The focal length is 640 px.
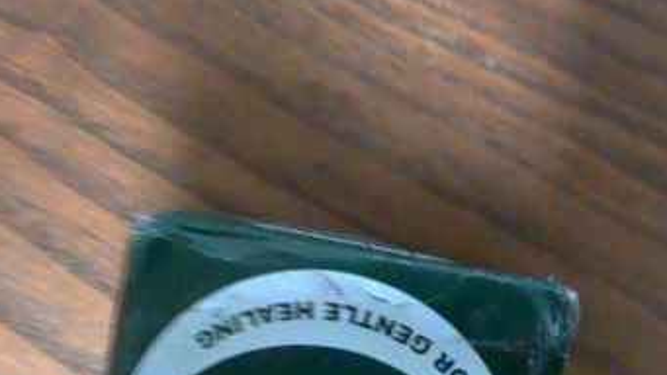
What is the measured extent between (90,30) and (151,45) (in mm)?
12

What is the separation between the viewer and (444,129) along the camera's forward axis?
0.373ft

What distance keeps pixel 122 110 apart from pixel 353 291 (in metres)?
0.06

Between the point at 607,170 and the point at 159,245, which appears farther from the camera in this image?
the point at 607,170

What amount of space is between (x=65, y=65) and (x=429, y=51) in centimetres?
6.8

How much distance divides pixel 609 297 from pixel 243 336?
0.210 ft

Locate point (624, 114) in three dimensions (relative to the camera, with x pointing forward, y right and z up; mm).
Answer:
(111, 51, 13)

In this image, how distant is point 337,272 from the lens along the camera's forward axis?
8.6cm

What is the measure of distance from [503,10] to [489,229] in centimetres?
4.0

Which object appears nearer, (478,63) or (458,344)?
(458,344)

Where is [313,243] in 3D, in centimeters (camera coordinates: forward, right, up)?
(8.9, -0.3, -0.8)

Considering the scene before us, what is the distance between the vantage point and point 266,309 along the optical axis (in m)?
0.09

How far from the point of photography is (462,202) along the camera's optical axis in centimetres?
11.2

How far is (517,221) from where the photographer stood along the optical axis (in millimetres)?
111

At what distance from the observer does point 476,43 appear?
0.12m

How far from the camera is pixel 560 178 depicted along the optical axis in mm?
111

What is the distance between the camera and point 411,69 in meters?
0.12

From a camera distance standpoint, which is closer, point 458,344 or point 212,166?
point 458,344

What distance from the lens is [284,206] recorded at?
0.379 ft

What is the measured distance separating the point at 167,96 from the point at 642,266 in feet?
0.30

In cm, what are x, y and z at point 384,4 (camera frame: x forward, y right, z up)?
(11.7, 0.9, 3.3)
